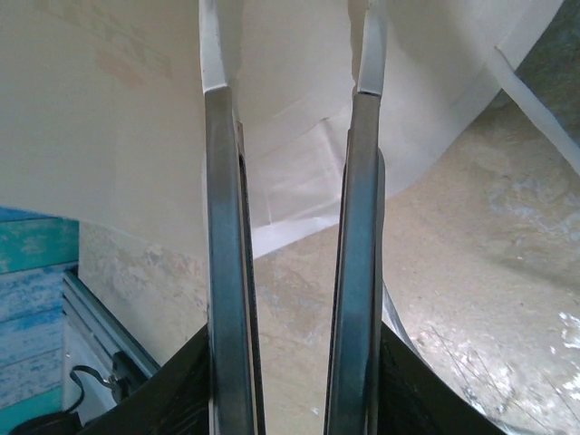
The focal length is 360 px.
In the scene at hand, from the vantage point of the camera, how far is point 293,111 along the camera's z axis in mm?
216

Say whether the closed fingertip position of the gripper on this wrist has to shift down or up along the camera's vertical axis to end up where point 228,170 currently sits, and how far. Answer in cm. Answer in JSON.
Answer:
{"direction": "up", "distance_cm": 4.3}

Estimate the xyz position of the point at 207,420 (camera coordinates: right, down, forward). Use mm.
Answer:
(-18, 44, 75)

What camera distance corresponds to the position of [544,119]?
0.143m

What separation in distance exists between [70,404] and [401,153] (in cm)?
72.5

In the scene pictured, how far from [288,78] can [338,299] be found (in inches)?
6.65

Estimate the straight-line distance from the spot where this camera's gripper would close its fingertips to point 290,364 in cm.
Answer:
17.1

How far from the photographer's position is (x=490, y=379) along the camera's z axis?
164mm

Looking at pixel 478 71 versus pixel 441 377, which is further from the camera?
pixel 441 377

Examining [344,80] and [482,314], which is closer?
[482,314]

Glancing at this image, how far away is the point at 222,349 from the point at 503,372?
14.8 cm

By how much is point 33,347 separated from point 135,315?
314 millimetres

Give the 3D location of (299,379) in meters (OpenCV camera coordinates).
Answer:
(0.007, 0.113, 0.245)

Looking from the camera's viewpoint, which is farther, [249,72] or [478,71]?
[249,72]

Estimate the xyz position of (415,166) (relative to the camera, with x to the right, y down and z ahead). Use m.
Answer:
(0.064, -0.025, 0.180)

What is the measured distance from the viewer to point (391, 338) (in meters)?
0.078

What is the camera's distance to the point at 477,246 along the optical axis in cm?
16.4

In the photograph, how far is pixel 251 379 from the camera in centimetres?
7.3

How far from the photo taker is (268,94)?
21.9 centimetres

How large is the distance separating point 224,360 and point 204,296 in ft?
0.832

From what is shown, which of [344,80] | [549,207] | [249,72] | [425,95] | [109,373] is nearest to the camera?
[549,207]

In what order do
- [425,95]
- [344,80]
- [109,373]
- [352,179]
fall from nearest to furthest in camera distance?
[352,179]
[425,95]
[344,80]
[109,373]

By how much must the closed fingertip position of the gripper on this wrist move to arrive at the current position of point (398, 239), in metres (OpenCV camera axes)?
(0.056, -0.020, 0.094)

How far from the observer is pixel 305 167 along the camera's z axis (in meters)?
0.219

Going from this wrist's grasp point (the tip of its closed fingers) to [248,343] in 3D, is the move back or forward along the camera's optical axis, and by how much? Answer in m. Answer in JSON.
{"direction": "back", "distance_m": 0.021}

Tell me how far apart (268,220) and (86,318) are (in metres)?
0.434

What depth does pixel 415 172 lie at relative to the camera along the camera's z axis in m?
0.180
